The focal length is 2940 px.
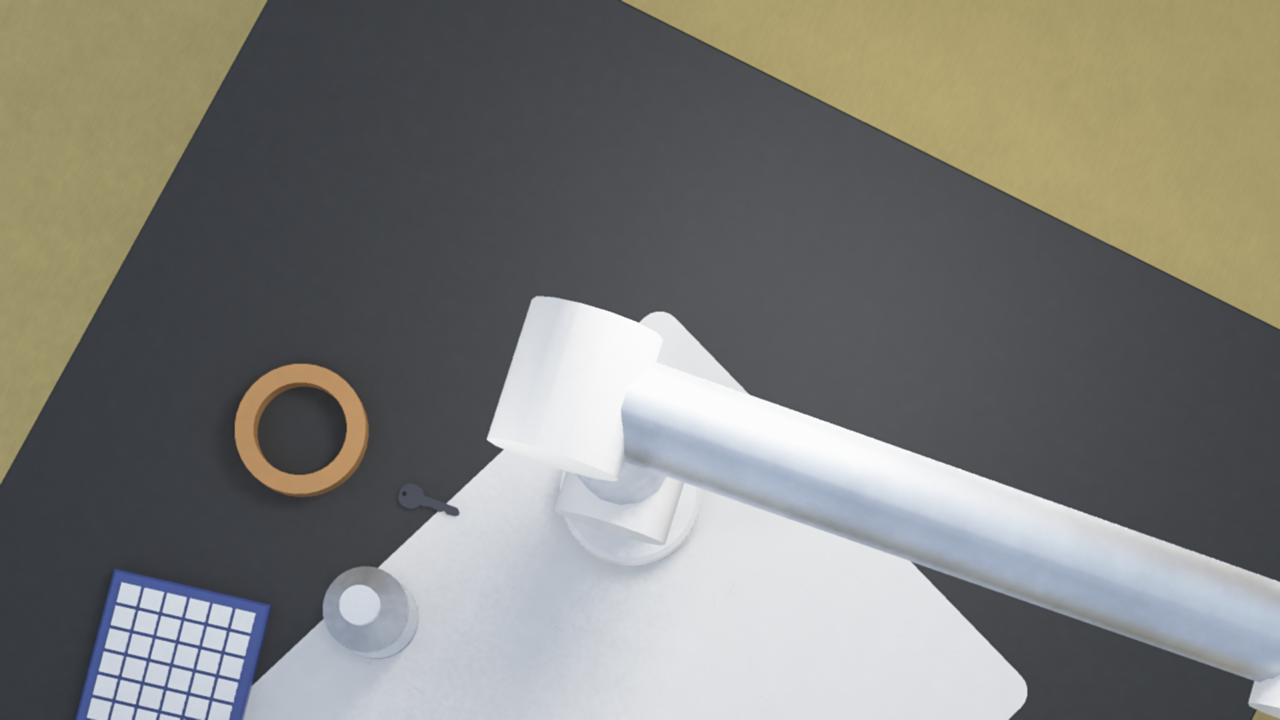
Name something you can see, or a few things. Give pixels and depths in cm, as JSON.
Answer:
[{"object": "key", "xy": [419, 500], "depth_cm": 239.0}, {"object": "bottle", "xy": [370, 612], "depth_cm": 222.5}]

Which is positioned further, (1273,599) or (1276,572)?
(1276,572)

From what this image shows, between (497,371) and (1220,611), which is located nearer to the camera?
(1220,611)

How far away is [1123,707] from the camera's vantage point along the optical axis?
236.4cm

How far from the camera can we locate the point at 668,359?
2.410m

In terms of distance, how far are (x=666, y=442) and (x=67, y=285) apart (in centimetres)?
137.1

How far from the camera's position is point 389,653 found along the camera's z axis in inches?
92.08

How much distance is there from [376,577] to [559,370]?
503 mm

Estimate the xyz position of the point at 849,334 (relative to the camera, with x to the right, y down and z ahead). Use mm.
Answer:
(172, -21, 2412)

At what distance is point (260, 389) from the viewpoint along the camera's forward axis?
2.384 meters

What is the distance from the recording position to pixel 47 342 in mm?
3043

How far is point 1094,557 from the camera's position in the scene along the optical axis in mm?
1867

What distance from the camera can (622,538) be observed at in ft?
7.718

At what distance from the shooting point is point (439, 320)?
2.416 m

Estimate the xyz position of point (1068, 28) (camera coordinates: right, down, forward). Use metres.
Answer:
(0.450, -0.348, 3.086)

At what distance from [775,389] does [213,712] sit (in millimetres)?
524

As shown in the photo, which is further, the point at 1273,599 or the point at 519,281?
the point at 519,281

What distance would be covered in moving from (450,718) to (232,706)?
175 mm
